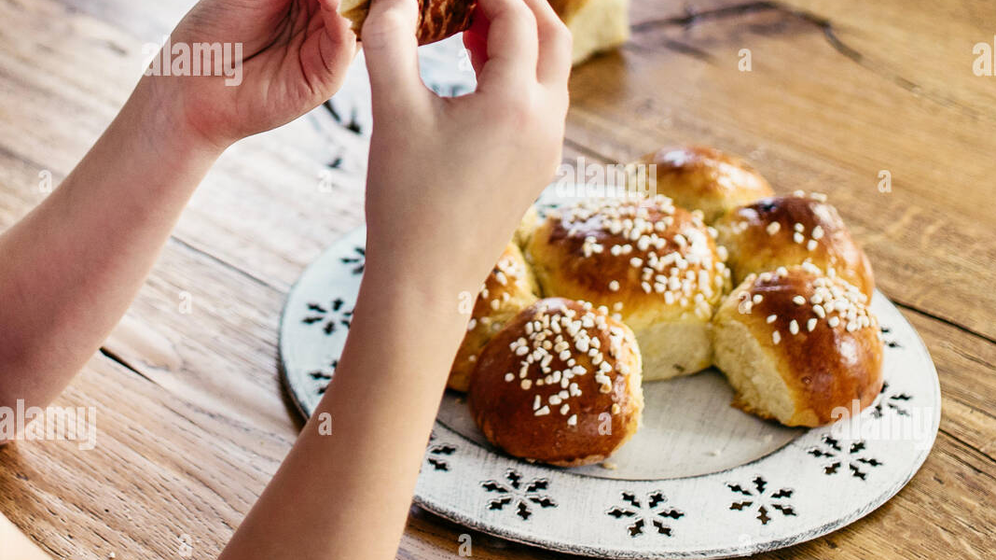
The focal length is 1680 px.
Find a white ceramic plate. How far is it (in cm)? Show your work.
Pixel: (662, 467)
Edge pixels: (298, 404), (905, 482)
Apparent size = √((905 - 298)² + (482 - 404)²) = 612 px
True size ≈ 31.2 cm
Depth = focal length × true size / apparent size = 1680 × 31.2 / 612 = 85.6 cm
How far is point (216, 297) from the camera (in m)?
0.964
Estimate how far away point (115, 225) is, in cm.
85.3
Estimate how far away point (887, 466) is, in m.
0.870
